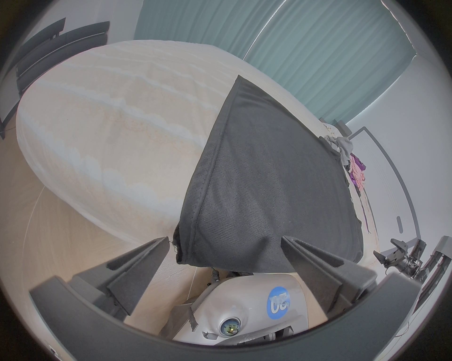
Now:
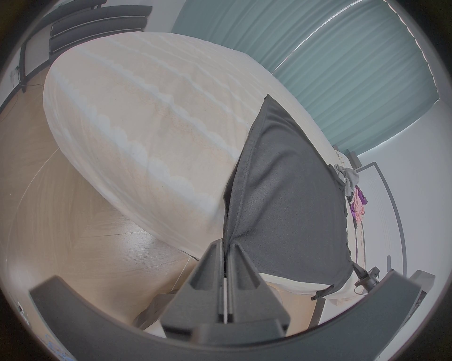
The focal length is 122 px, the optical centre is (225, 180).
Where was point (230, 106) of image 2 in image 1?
[193, 94]
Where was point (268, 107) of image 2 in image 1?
[240, 87]
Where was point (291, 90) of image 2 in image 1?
[265, 72]
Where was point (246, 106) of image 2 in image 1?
[214, 91]
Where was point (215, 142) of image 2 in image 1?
[177, 134]
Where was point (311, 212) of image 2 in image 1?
[311, 190]
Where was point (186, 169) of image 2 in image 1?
[144, 173]
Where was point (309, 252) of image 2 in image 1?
[318, 234]
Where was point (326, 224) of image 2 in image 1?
[330, 199]
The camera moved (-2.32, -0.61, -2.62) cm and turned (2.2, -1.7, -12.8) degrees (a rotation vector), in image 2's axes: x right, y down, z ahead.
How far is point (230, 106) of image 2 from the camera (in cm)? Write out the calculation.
Match in image 1: (193, 94)
Lens distortion: too large to triangulate
Estimated depth: about 20.1 cm
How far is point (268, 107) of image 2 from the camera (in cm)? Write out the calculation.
Match in image 1: (240, 87)
Lens distortion: too large to triangulate
Estimated depth: about 29.2 cm
